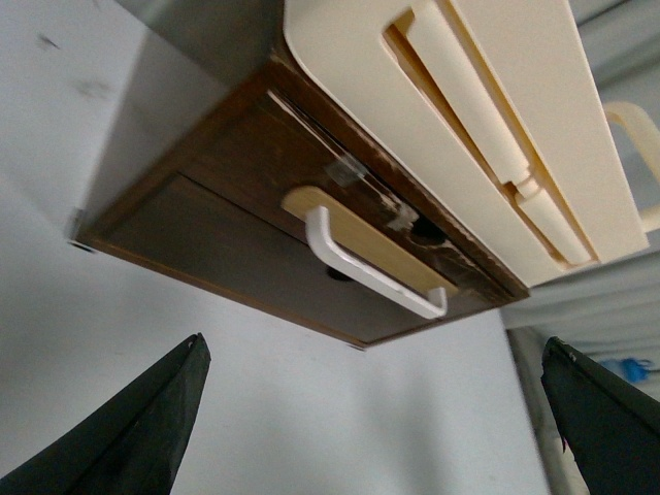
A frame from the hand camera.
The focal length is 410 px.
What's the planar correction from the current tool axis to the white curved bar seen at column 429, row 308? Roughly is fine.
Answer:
right 7 cm and down 13 cm
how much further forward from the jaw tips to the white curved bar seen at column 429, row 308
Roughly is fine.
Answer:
19 cm
